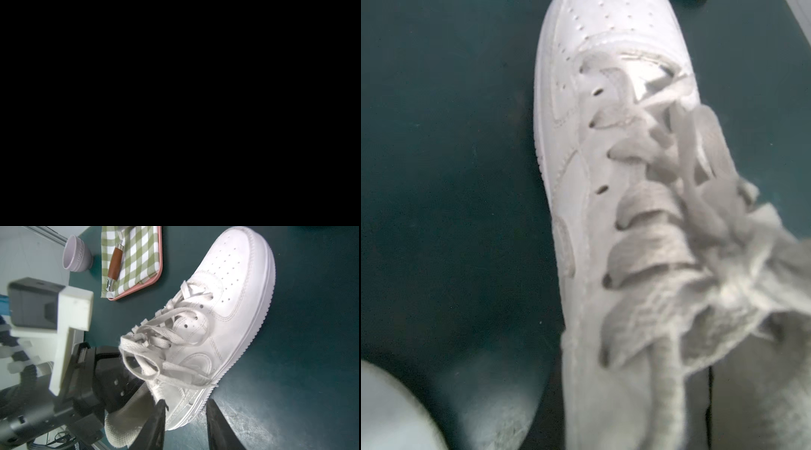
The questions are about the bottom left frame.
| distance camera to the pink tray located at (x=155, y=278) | 0.280 metres |
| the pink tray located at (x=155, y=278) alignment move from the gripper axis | left 0.060 metres, up 0.070 metres |
